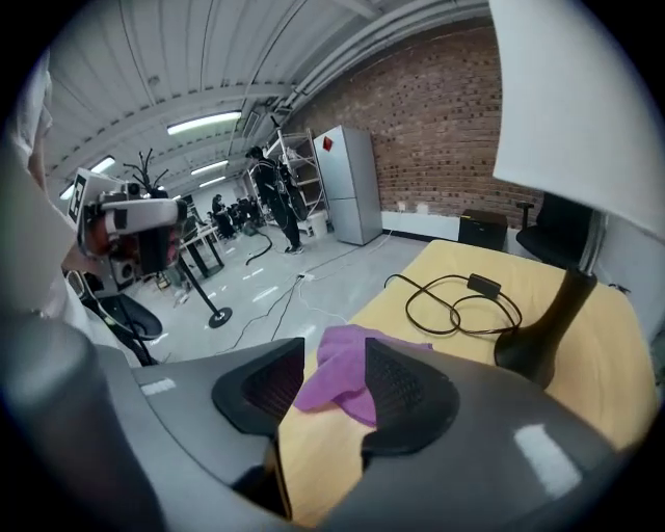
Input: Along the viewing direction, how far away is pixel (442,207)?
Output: It's about 1.56 m away.
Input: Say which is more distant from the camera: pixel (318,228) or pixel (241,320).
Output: The farther one is pixel (318,228).
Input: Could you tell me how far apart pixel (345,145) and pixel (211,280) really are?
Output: ~2.81 m
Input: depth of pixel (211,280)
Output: I'd say 2.25 m.
